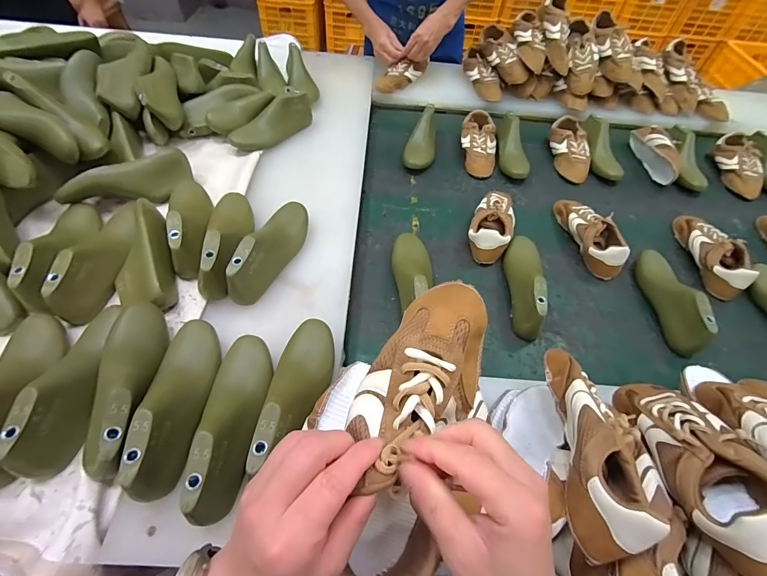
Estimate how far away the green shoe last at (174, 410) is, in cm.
46.0
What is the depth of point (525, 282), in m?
0.644
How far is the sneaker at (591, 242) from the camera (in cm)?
77.6
